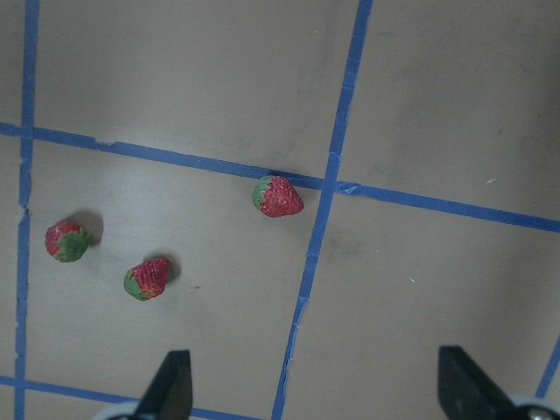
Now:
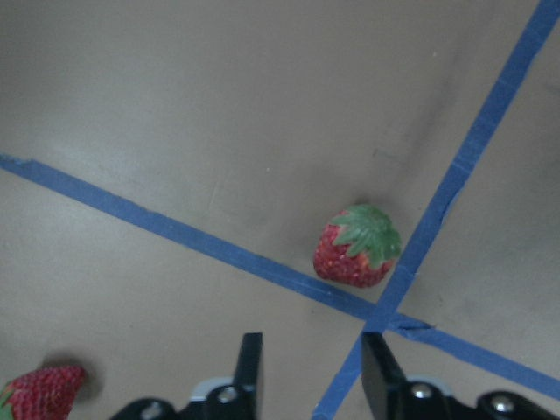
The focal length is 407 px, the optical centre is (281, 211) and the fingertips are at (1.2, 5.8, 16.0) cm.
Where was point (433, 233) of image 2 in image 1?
[343, 129]
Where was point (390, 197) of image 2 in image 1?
[314, 114]
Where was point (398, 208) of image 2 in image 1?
[320, 119]
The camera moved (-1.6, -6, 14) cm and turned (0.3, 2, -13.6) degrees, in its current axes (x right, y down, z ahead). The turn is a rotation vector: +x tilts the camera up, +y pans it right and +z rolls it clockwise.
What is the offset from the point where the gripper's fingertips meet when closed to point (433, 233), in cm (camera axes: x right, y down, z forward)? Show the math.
Match in image 1: (343, 129)
Lens distortion: small
Without the rotation = (343, 129) rotated by (-0.3, -2, 13.6) degrees = (346, 147)
Parallax in x = 346 − 433 = -87 px
Pixels from centre = 346 − 281 = 65 px
Depth = (focal length × move right − pixels from centre × move ahead) / parallax = (407 × (-1.6) − 65 × 14) / (-87) = (-651.2 − 910) / (-87) = -1561.2 / (-87) = 17.9 cm
Right of the camera = (x − centre x) × depth / focal length = (433 − 281) × 17.9 / 407 = 6.7 cm
Down from the camera = (y − centre y) × depth / focal length = (233 − 211) × 17.9 / 407 = 1.0 cm
Offset = (right, down, depth) − fingertips = (6.7, 1.0, 17.9) − (1.2, 5.8, 16.0) = (5.5, -4.8, 1.9) cm
If I closed now, would that point be between the fingertips? no
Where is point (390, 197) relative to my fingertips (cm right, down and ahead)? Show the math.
Match in image 1: (314, 114)
Lens distortion: small
Without the rotation = (314, 114) rotated by (-0.3, -2, 13.6) degrees = (321, 125)
Parallax in y = 125 − 197 = -72 px
Pixels from centre = 125 − 211 = -86 px
Depth = (focal length × move down − pixels from centre × move ahead) / parallax = (407 × (-6) − (-86) × 14) / (-72) = (-2442 − (-1204)) / (-72) = -1238 / (-72) = 17.2 cm
Right of the camera = (x − centre x) × depth / focal length = (390 − 281) × 17.2 / 407 = 4.6 cm
Down from the camera = (y − centre y) × depth / focal length = (197 − 211) × 17.2 / 407 = -0.6 cm
Offset = (right, down, depth) − fingertips = (4.6, -0.6, 17.2) − (1.2, 5.8, 16.0) = (3.4, -6.4, 1.2) cm
If I closed now, would that point be between the fingertips? no
